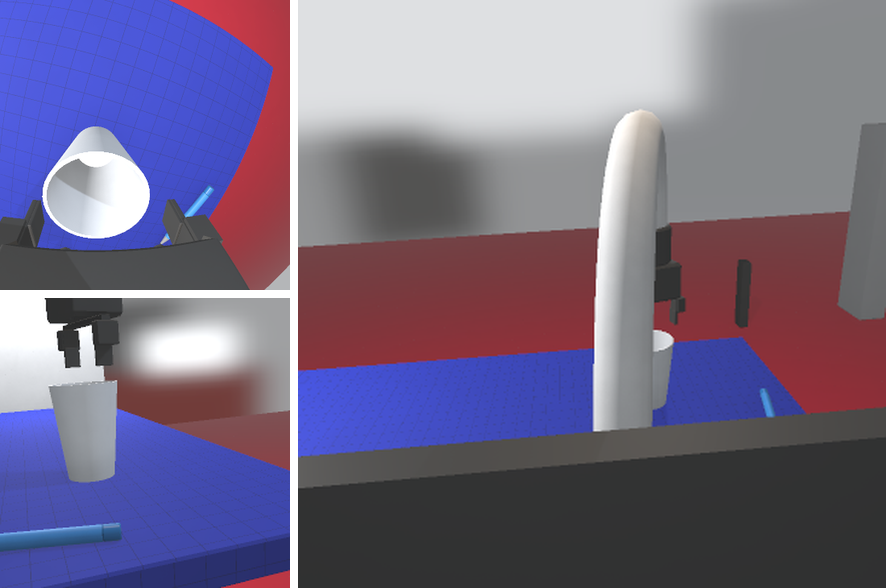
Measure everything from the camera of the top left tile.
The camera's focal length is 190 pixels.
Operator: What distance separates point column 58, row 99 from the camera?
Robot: Close to 20.0 centimetres.
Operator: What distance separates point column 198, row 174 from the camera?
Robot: Close to 28.3 centimetres.
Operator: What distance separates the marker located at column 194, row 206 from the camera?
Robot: Close to 29.2 centimetres.
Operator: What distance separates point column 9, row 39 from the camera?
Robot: Close to 15.9 centimetres.
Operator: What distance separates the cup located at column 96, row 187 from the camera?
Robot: Close to 19.9 centimetres.
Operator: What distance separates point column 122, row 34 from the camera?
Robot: Close to 19.3 centimetres.
